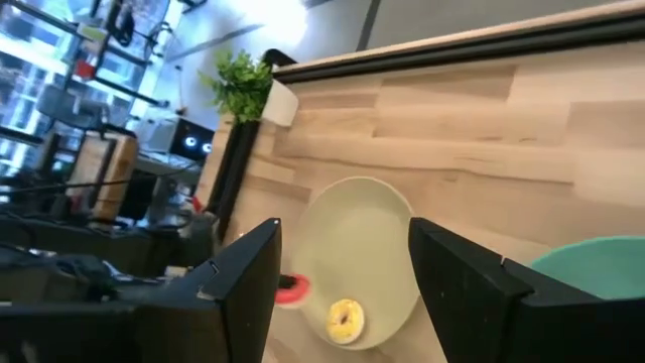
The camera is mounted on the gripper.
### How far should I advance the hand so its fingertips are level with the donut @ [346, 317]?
0.209 m

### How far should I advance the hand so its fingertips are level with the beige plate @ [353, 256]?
0.262 m

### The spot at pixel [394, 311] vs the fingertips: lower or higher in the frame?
lower

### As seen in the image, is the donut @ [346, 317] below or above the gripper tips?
below

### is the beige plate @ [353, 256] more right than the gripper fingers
yes

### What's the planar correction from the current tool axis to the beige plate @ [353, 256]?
0.032 m to the right; 0.182 m down

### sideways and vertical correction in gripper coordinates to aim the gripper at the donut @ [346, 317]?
0.021 m to the right; 0.230 m down

